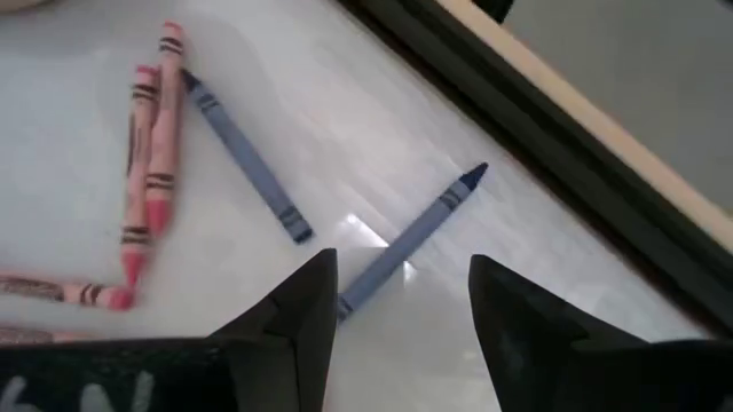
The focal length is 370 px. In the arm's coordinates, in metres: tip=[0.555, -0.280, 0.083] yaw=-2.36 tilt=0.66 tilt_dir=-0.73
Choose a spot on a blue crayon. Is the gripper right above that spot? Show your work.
Blue crayon: at (408, 243)
Where the gripper would land: (397, 287)
Offset right in the picture ≈ 0.005 m
Offset up in the picture ≈ 0.018 m
Picture right, in the arm's axes = (cos(yaw), sin(yaw)) = (cos(-2.36), sin(-2.36)) = (-0.710, -0.704)
Picture up, in the arm's axes = (-sin(yaw), cos(yaw)) = (0.704, -0.710)
Move = offset right × picture right + offset up × picture up = 0.005 × (-0.710, -0.704) + 0.018 × (0.704, -0.710) = (0.009, -0.016) m
Goal = tip + move = (0.555, -0.280) + (0.009, -0.016) = (0.564, -0.296) m
Distance to move = √(0.009² + (-0.016)²) = 0.018 m
Lined up (within 0.02 m)? 0.018 < 0.02, so yes
